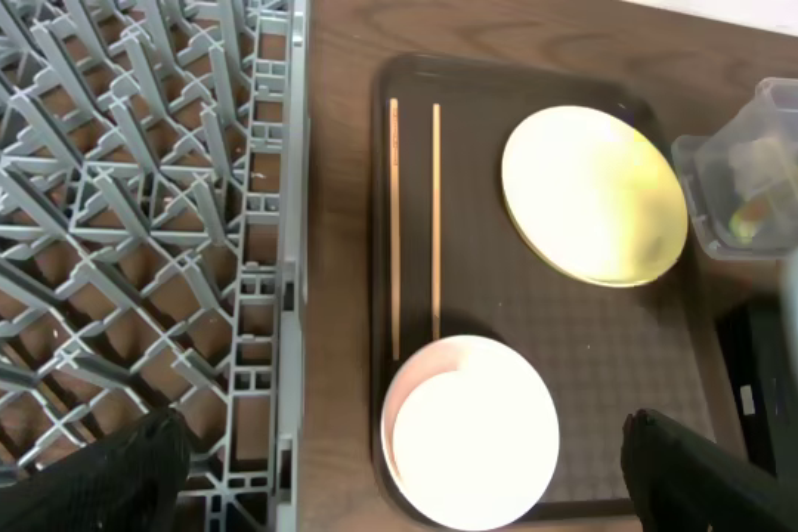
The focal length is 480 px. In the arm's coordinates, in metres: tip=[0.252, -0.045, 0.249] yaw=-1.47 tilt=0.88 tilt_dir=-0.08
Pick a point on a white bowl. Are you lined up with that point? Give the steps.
White bowl: pixel (472, 433)
Going straight down, the gripper lands at: (317, 459)
Gap right in the picture ≈ 0.109 m
Gap up in the picture ≈ 0.020 m
Picture right, in the arm's axes = (cos(yaw), sin(yaw)) = (cos(-1.47), sin(-1.47)) = (0.101, -0.995)
Picture up, in the arm's axes = (-sin(yaw), cos(yaw)) = (0.995, 0.101)
Move = gap right * picture right + gap up * picture up = 0.109 * (0.101, -0.995) + 0.020 * (0.995, 0.101) = (0.031, -0.106) m
Target = tip + move = (0.252, -0.045) + (0.031, -0.106) = (0.283, -0.151) m
Distance to move = sqrt(0.031^2 + (-0.106)^2) = 0.110 m
Lined up (within 0.02 m)? 0.110 >= 0.02, so no
